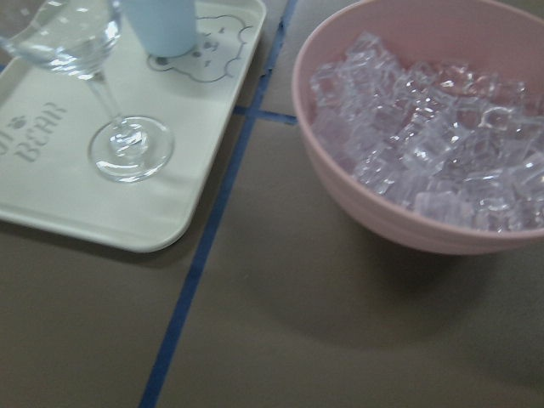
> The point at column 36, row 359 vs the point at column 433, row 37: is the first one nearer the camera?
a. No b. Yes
b. Yes
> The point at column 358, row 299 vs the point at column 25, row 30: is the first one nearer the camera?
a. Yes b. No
b. No
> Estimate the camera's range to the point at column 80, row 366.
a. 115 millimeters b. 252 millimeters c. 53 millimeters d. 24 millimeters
b. 252 millimeters
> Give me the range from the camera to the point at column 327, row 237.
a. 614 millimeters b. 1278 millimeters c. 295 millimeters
c. 295 millimeters
